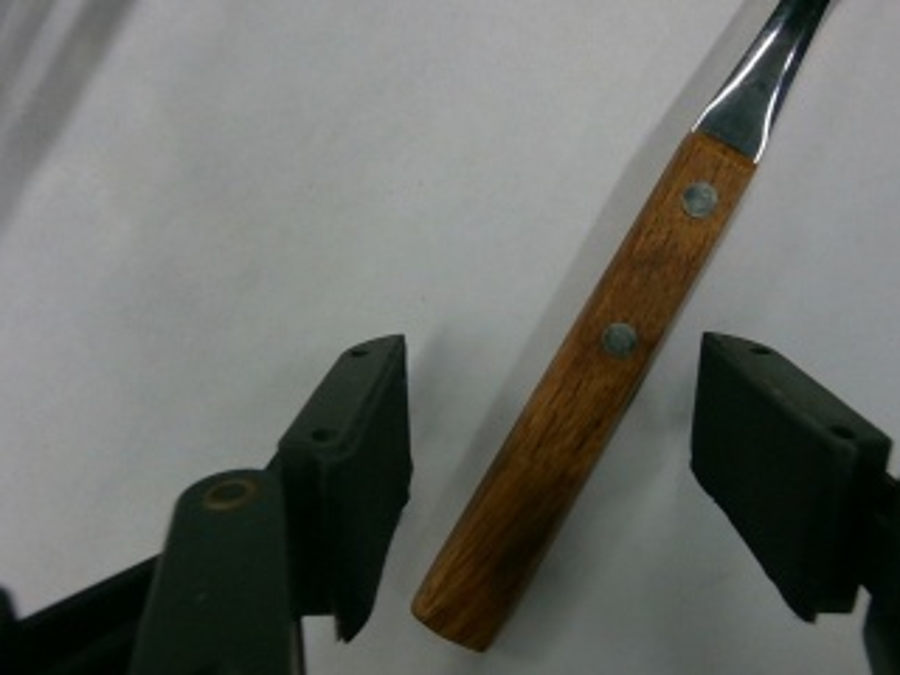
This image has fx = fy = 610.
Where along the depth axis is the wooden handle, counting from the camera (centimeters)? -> 10.8
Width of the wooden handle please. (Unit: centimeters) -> 1.5
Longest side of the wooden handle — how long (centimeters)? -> 9.9
